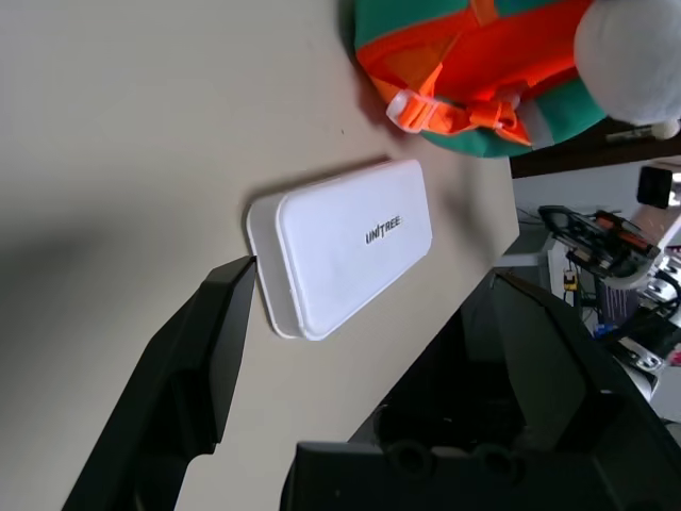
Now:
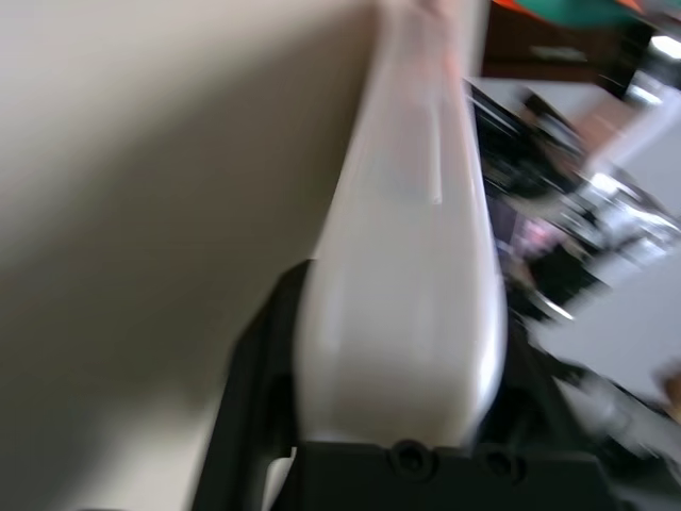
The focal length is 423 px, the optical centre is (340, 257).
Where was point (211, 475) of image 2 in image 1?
on the gripper
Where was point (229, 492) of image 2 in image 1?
on the gripper
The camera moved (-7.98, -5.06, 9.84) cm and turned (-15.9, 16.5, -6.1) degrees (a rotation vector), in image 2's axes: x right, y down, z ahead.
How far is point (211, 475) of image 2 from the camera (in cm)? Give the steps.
Same point in image 1: it moves with the camera, so can't triangulate
Depth by eye: about 6.6 cm
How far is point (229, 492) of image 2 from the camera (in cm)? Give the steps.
Same point in image 1: it moves with the camera, so can't triangulate
Depth by eye: about 6.4 cm
